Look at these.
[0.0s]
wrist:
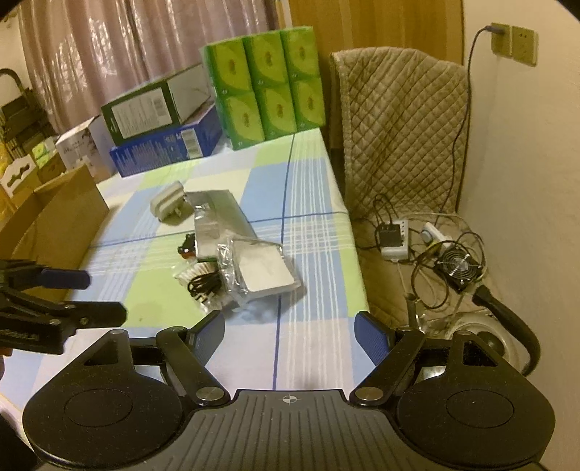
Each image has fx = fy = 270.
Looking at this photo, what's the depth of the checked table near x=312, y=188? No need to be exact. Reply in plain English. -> Its depth is about 0.44 metres.
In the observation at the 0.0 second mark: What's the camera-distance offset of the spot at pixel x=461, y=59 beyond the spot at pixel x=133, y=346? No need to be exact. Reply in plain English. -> Close to 0.45 metres.
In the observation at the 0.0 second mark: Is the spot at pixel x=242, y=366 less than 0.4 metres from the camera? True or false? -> true
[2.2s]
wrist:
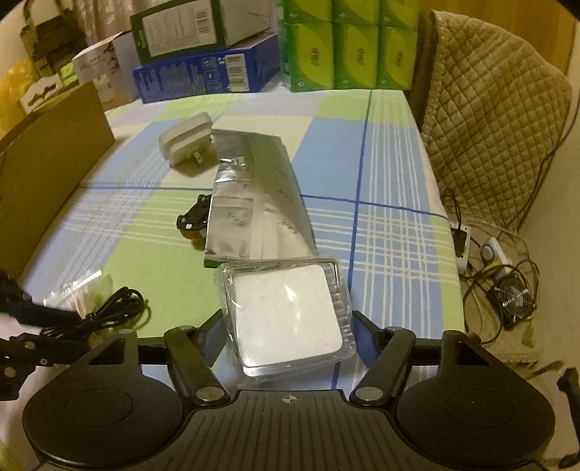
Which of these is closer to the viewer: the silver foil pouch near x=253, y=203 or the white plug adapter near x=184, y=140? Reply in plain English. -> The silver foil pouch.
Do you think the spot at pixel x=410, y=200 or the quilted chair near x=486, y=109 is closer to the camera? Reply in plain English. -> the spot at pixel x=410, y=200
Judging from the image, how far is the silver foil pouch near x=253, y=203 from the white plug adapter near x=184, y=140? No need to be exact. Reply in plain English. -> I'd say 0.14 metres.
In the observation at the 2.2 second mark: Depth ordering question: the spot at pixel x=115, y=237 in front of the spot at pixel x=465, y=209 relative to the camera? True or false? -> true
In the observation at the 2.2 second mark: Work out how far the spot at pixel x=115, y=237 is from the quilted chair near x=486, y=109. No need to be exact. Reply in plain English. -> 0.71 metres or so.
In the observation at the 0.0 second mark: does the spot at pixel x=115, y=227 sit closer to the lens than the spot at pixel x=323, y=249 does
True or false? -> false
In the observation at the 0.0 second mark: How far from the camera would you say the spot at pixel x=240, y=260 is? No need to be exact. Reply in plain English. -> About 0.27 metres.
